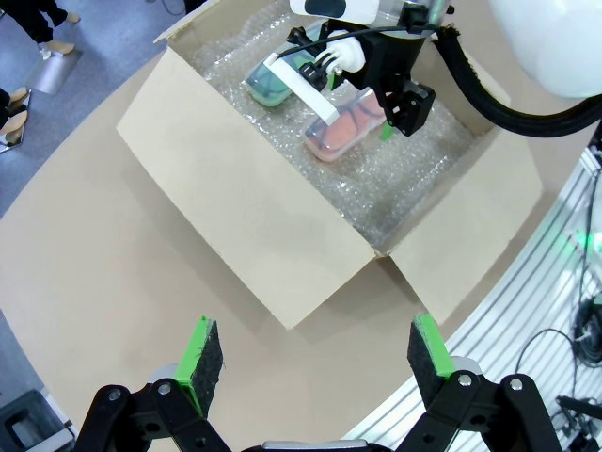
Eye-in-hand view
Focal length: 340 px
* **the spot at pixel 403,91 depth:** 0.301 m
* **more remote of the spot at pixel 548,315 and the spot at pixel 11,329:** the spot at pixel 548,315
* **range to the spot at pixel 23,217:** 0.416 m
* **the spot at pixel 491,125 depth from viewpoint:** 0.394 m
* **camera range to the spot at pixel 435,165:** 0.428 m
